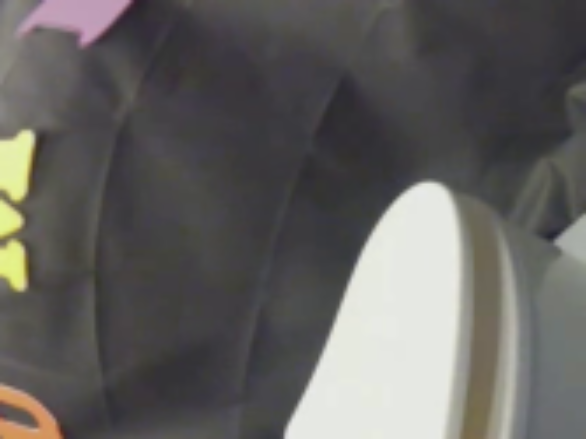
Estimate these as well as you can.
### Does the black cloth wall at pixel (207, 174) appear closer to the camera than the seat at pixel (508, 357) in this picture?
No

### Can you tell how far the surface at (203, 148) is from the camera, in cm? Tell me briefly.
Approximately 86.4 cm.

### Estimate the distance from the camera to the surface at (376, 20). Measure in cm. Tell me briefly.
Depth: 73.2 cm.

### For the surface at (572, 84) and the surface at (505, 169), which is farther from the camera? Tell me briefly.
The surface at (505, 169) lies farther out.

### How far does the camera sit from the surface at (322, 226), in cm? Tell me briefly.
It's roughly 91.5 cm from the lens.

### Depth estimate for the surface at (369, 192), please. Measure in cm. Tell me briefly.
It's 88.8 cm away.

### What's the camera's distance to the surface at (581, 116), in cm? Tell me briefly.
Estimated at 70.0 cm.

